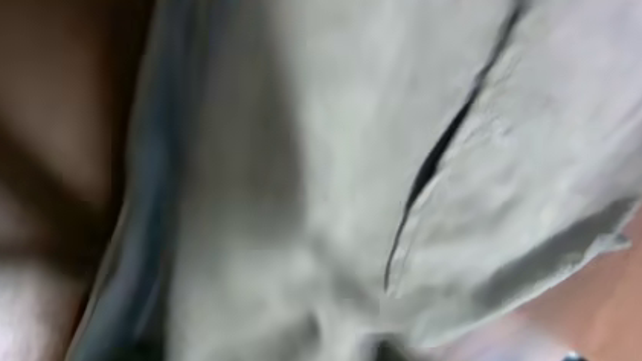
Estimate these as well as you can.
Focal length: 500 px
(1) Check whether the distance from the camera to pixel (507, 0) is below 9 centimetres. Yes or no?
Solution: No
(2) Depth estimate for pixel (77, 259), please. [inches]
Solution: That's 3.8 inches.
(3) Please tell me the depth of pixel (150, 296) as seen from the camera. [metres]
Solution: That's 0.112 metres.
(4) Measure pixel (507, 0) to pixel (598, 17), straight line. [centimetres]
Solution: Roughly 10.1 centimetres in a straight line.
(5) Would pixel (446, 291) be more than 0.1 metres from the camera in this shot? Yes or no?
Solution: Yes
